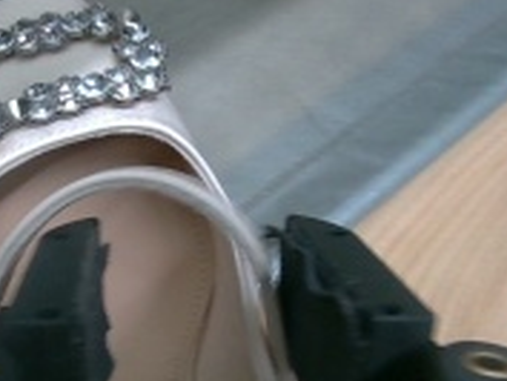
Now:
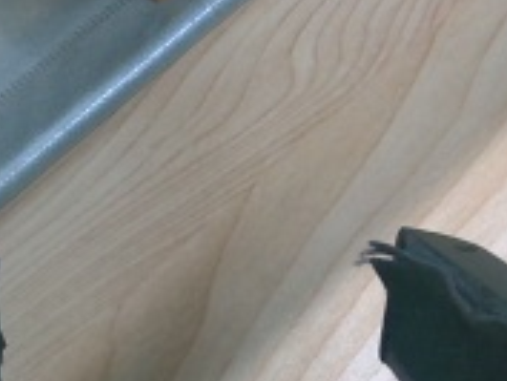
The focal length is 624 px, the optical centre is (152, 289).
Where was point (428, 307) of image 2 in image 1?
on the gripper
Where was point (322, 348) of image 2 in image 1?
out of view
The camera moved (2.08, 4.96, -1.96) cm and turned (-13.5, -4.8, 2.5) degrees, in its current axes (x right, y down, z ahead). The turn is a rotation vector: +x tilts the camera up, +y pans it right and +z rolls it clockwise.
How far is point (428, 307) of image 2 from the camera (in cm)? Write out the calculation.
In image 1: it moves with the camera, so can't triangulate
Depth by eye ~ 9.4 cm
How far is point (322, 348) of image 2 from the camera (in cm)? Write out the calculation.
In image 1: out of view, so can't triangulate
Depth by eye ~ 17.8 cm
